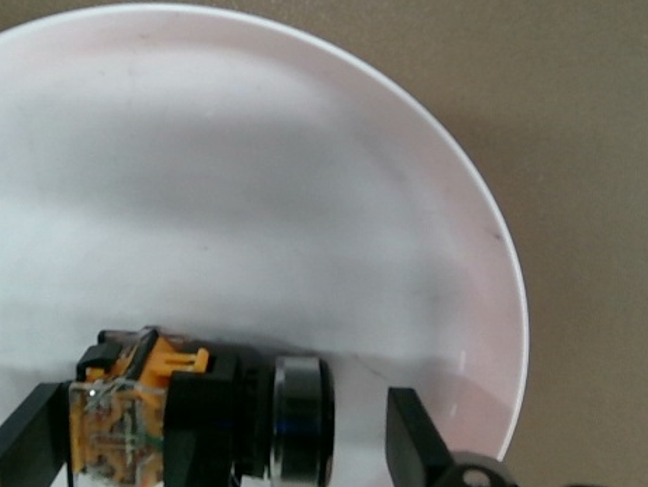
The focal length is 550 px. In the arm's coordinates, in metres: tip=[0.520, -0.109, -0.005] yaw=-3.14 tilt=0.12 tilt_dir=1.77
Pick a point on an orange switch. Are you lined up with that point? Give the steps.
Orange switch: pixel (183, 422)
Where the gripper would land: (231, 400)
Offset right in the image ≈ -0.011 m
Offset up in the image ≈ 0.013 m (as if seen from straight overhead; perspective puts the point's pixel below the landing spot)
Image right, in the arm's axes = (cos(yaw), sin(yaw)) = (cos(-3.14), sin(-3.14)) = (-1.000, -0.002)
Image up, in the arm's axes = (-sin(yaw), cos(yaw)) = (0.002, -1.000)
Move = offset right × image right + offset up × image up = -0.011 × (-1.000, -0.002) + 0.013 × (0.002, -1.000) = (0.011, -0.013) m
Target = tip + move = (0.520, -0.109) + (0.011, -0.013) = (0.531, -0.122) m
Distance to move = √(0.011² + (-0.013)²) = 0.017 m
Lined up (within 0.02 m)? 0.017 < 0.02, so yes
